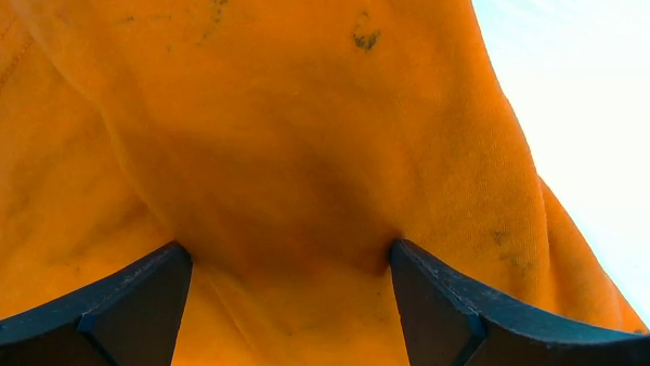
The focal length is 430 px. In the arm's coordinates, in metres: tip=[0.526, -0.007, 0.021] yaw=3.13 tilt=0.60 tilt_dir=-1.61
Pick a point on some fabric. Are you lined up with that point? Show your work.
Fabric: at (283, 103)
Going straight down, the gripper lands at: (289, 247)
Offset right in the picture ≈ -0.001 m
Offset up in the picture ≈ 0.051 m
Picture right, in the arm's axes = (cos(yaw), sin(yaw)) = (cos(3.13), sin(3.13)) = (-1.000, 0.012)
Picture up, in the arm's axes = (-sin(yaw), cos(yaw)) = (-0.012, -1.000)
Move = offset right × picture right + offset up × picture up = -0.001 × (-1.000, 0.012) + 0.051 × (-0.012, -1.000) = (0.000, -0.051) m
Target = tip + move = (0.526, -0.007) + (0.000, -0.051) = (0.526, -0.058) m
Distance to move = √(0.000² + (-0.051)²) = 0.051 m
Lined up (within 0.02 m)? 0.051 ≥ 0.02, so no
